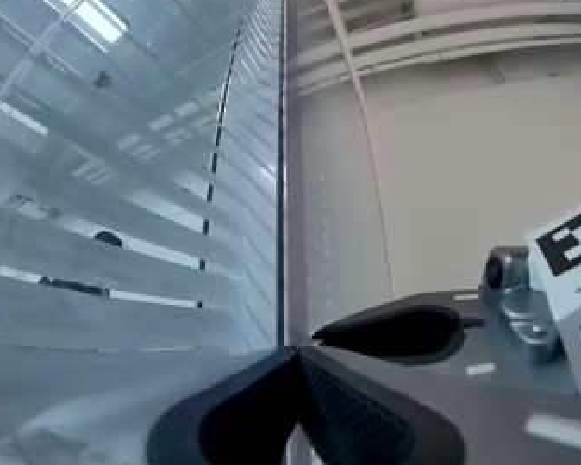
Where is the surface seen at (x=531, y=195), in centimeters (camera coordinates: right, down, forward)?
(138.1, -18.6, 116.1)

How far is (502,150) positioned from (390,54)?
0.944 m

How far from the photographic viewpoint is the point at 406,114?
1638 mm

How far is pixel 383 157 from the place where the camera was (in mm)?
1582

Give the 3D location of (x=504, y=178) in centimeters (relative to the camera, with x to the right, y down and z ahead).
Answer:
(125.8, -29.8, 125.4)

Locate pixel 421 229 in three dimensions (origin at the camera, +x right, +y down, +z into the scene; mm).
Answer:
(723, -7, 1349)

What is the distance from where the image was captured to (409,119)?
1.612 meters

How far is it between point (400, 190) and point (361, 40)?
96.9 centimetres

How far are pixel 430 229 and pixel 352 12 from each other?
165.6cm

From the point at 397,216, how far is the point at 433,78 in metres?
1.226

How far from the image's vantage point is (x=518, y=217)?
1.164 metres

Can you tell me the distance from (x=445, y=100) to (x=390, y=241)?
1.153m

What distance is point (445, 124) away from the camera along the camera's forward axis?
150.2cm

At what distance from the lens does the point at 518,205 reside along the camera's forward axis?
1.180 meters

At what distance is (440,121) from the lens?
152.4cm

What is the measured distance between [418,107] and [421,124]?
0.170 m

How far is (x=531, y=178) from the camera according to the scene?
1.186m

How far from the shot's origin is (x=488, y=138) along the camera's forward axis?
4.463ft
